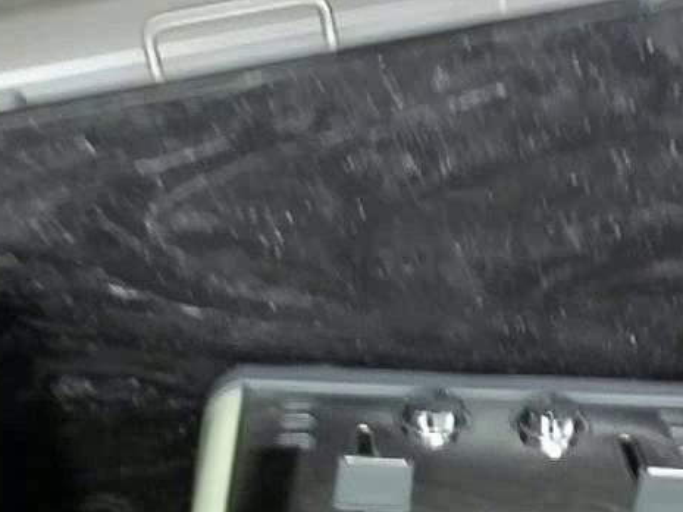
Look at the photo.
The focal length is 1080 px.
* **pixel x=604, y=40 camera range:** 0.499 m
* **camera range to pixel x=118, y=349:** 0.545 m
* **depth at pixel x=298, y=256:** 0.531 m
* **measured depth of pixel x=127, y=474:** 0.567 m
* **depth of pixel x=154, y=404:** 0.555 m
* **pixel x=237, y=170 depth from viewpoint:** 0.517 m
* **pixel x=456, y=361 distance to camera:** 0.551 m
